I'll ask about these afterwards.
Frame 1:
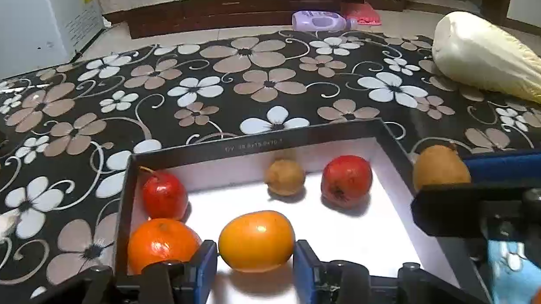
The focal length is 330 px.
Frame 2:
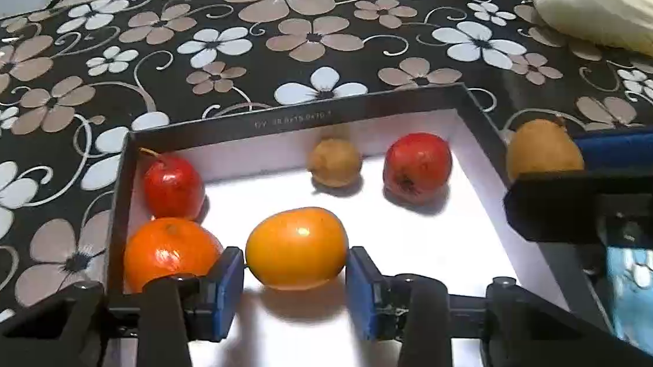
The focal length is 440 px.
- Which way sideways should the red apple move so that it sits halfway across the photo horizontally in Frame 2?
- right
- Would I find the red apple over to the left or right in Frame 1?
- left
